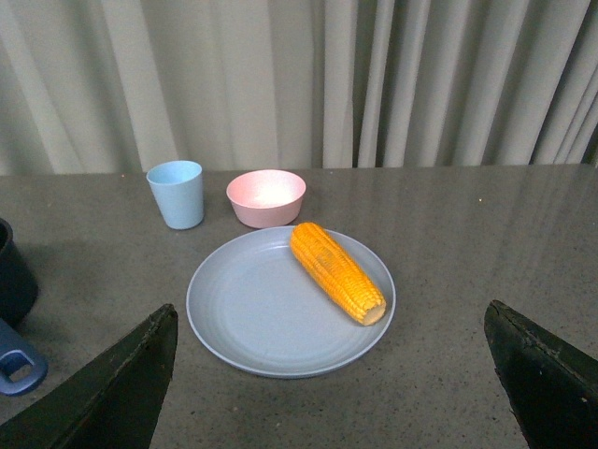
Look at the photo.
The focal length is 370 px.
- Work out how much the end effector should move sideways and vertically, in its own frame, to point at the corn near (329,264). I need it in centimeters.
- Move the gripper 2.5 centimeters right and 17.2 centimeters down.
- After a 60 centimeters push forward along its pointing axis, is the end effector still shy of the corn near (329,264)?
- no
